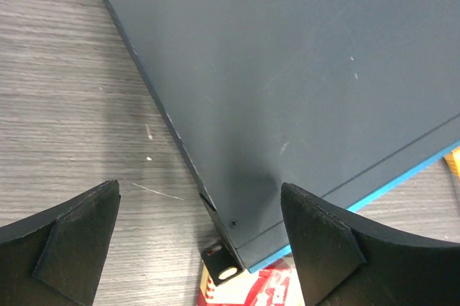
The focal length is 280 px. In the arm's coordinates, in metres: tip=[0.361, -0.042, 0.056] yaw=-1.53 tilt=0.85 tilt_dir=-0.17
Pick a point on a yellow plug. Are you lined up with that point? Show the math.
Yellow plug: at (457, 159)
Spot straight below the gripper: (199, 187)
Offset right in the picture ≈ 0.221 m
Offset up in the picture ≈ 0.010 m
Picture right, in the arm's axes = (cos(yaw), sin(yaw)) = (cos(-1.53), sin(-1.53)) = (0.041, -0.999)
Picture up, in the arm's axes = (-sin(yaw), cos(yaw)) = (0.999, 0.041)
Move = offset right × picture right + offset up × picture up = 0.221 × (0.041, -0.999) + 0.010 × (0.999, 0.041) = (0.019, -0.220) m
New position = tip + move = (0.361, -0.042) + (0.019, -0.220) = (0.380, -0.262) m
Length of the move = √(0.019² + (-0.220)²) = 0.221 m
Lined up (within 0.02 m)? 0.221 ≥ 0.02, so no
